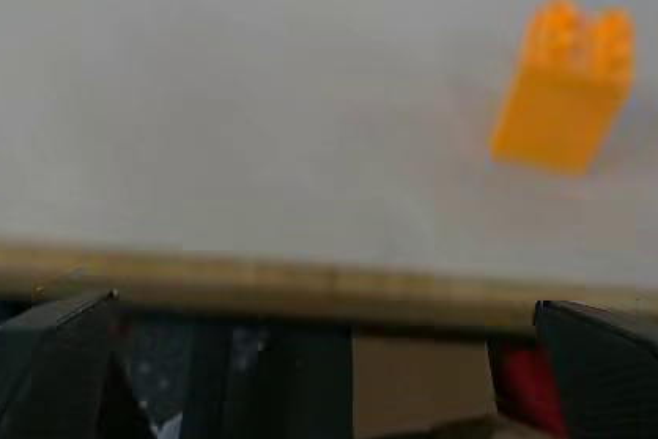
The width across the orange cube works out to 3.3 cm.
In the real world, the longest dimension of the orange cube is about 4.7 cm.
